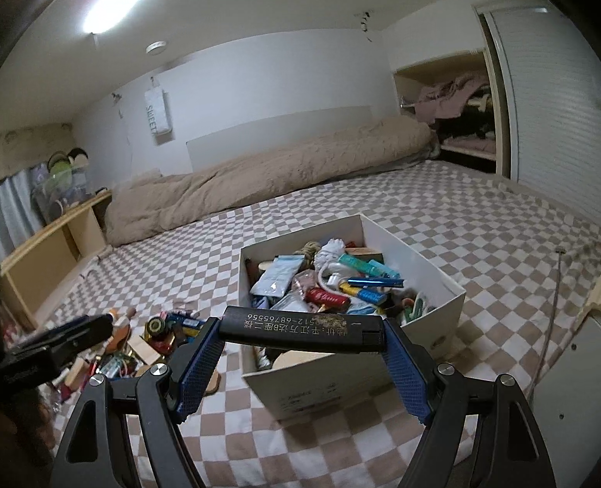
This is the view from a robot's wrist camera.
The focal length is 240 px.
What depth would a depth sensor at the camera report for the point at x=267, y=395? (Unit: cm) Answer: Approximately 21.0 centimetres.
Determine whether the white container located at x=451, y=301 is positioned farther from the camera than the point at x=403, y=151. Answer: Nope.
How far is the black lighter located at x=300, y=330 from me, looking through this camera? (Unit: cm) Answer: Approximately 10.3 centimetres.
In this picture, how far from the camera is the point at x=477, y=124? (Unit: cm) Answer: Approximately 92.1 centimetres.
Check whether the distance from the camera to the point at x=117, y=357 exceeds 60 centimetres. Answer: Nope.
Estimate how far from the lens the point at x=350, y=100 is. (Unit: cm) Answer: Approximately 127.8 centimetres.
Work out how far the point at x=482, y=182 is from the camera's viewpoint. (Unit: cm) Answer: Approximately 75.7 centimetres.
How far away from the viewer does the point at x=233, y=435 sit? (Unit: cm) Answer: Approximately 21.9 centimetres.
